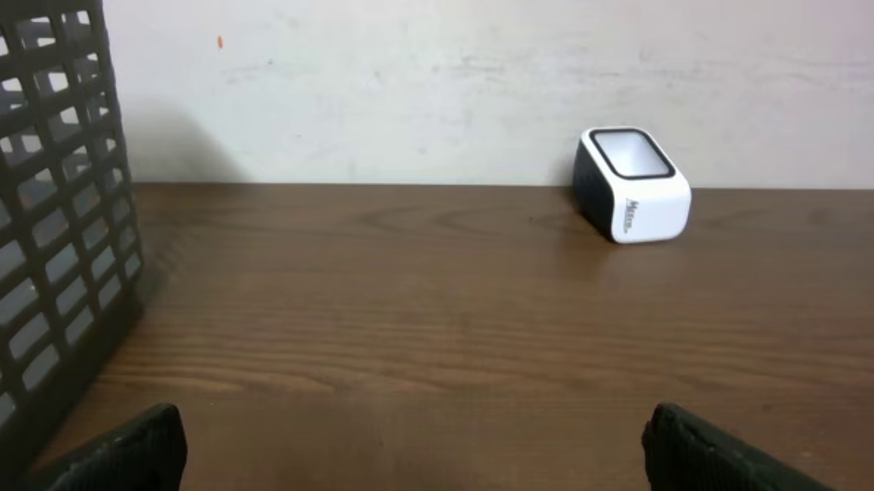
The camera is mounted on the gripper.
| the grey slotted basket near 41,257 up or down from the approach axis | down |
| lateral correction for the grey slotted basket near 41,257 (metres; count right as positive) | -0.20 |
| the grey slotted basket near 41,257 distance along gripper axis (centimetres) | 16 |
